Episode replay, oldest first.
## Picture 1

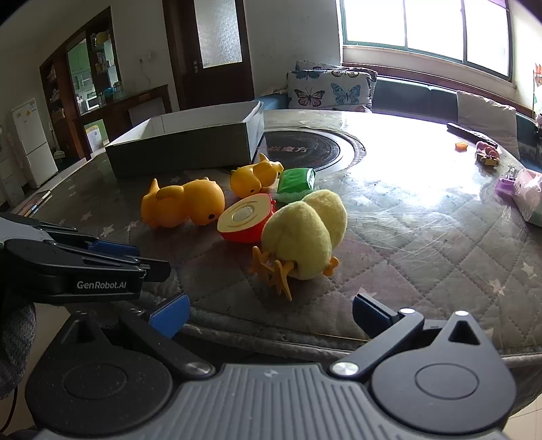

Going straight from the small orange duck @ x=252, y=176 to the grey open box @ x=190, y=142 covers 14.6 centimeters.
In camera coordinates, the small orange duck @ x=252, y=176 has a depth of 28.0 centimeters.
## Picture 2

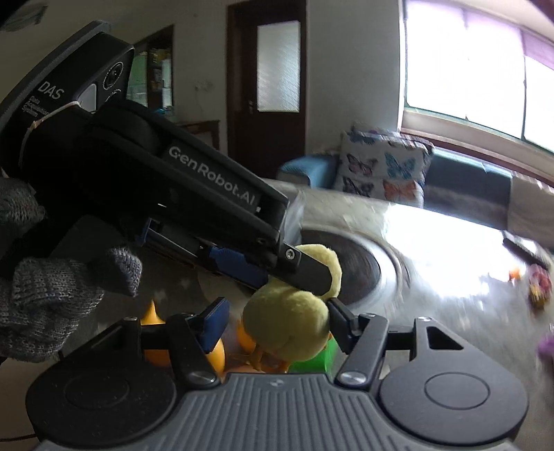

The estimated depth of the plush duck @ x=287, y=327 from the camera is 12.9 centimeters.
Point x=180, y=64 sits 229.8 centimeters from the camera.
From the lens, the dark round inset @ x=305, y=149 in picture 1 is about 41.9 centimeters away.
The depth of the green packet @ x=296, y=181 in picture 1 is 26.0 centimeters.
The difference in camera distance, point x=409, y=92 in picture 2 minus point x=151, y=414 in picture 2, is 196.3 centimeters.
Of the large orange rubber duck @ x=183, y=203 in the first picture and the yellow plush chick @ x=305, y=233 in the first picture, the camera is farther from the large orange rubber duck.
